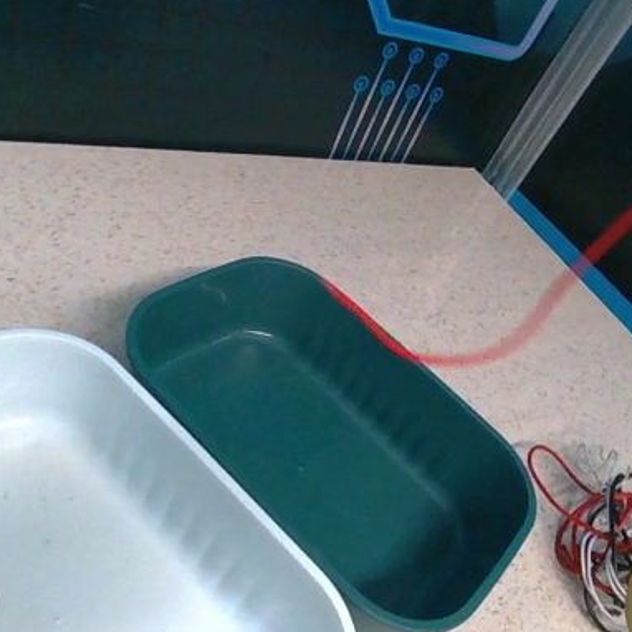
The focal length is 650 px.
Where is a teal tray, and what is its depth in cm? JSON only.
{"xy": [402, 493], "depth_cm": 42.5}
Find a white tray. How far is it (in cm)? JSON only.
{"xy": [162, 614], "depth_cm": 31.8}
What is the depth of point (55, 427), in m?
0.361
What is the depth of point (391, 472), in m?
0.433
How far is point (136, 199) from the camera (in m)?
0.545
